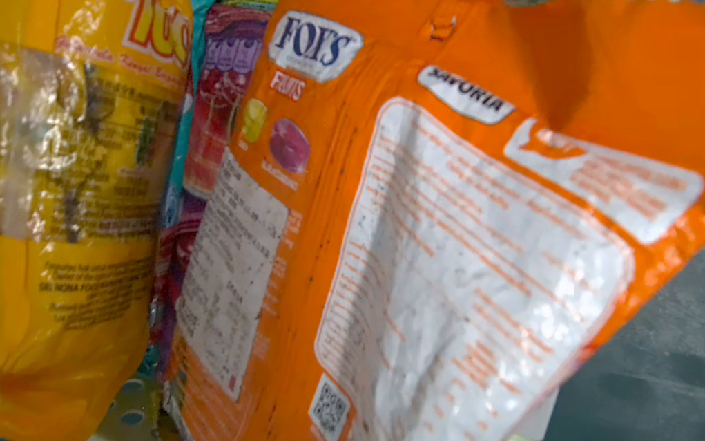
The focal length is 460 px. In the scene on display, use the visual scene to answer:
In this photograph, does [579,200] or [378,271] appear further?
[378,271]

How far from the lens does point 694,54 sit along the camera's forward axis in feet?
0.202

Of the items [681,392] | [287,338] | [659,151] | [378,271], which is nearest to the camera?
[659,151]

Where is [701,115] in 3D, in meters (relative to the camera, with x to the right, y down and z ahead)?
(0.048, -0.013, 0.061)

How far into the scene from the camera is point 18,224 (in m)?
0.134

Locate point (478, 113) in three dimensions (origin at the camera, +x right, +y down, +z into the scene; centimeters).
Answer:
(2.3, -1.8, 8.2)

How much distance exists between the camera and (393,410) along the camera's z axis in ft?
0.248

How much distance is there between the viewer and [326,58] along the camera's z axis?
114 mm

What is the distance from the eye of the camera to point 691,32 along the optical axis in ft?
0.204

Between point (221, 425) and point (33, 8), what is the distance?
11.2 cm

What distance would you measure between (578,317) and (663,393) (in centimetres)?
16.6

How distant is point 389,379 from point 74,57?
0.385ft

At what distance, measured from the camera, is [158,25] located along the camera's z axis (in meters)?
0.147

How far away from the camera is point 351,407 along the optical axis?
0.090 m

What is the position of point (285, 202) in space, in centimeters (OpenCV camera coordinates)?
(-1.6, -0.4, 11.6)

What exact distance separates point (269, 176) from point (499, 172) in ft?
0.214

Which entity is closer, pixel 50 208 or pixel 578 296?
pixel 578 296

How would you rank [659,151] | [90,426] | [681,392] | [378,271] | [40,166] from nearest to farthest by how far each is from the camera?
1. [659,151]
2. [378,271]
3. [40,166]
4. [90,426]
5. [681,392]

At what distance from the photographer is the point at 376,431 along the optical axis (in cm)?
7.8

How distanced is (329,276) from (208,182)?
0.075 meters

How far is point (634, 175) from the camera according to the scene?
0.209ft

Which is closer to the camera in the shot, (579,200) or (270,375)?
(579,200)

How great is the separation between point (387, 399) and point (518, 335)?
25mm
